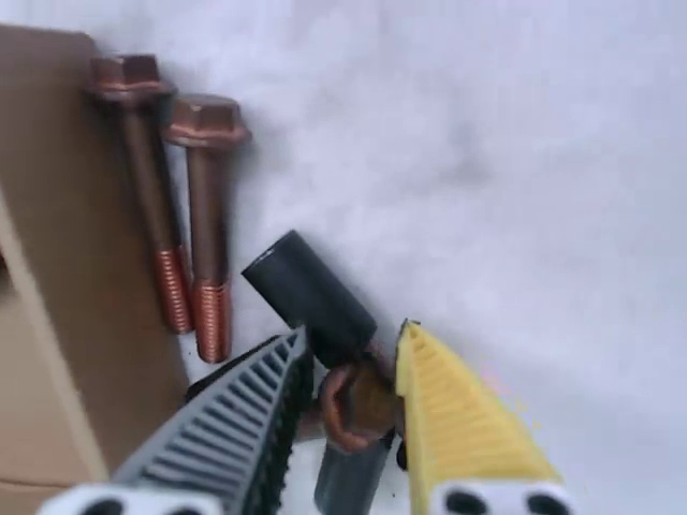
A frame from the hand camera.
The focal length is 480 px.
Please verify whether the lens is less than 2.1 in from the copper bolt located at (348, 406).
no

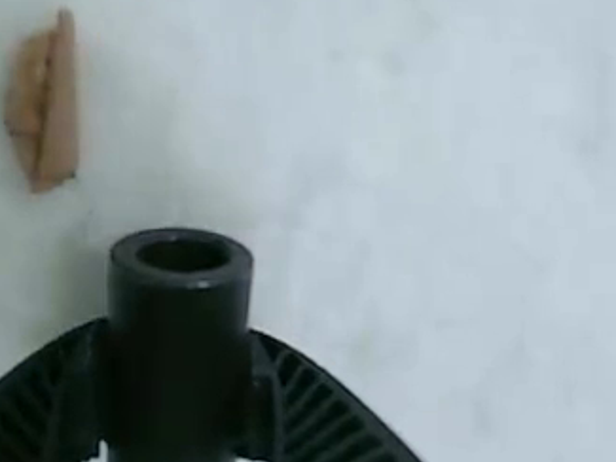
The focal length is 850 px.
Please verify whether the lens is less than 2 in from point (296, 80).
no

